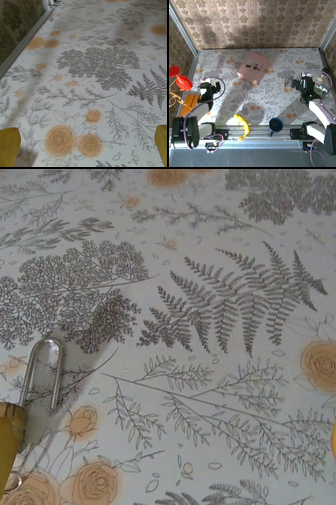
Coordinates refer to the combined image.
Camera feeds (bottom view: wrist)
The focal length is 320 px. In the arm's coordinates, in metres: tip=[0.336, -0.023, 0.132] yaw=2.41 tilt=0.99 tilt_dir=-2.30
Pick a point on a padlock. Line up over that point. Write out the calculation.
Padlock: at (41, 374)
Spot straight below the gripper: (174, 470)
Offset right in the picture ≈ -0.092 m
Offset up in the picture ≈ 0.062 m
Picture right, in the arm's axes = (cos(yaw), sin(yaw)) = (cos(2.41), sin(2.41)) = (-0.744, 0.668)
Picture up, in the arm's axes = (-sin(yaw), cos(yaw)) = (-0.668, -0.744)
Move = offset right * picture right + offset up * picture up = -0.092 * (-0.744, 0.668) + 0.062 * (-0.668, -0.744) = (0.027, -0.108) m
Goal = tip + move = (0.336, -0.023) + (0.027, -0.108) = (0.363, -0.131) m
Length of the move = sqrt(0.027^2 + (-0.108)^2) = 0.111 m
Lined up before moving (within 0.02 m)? 0.111 >= 0.02, so no
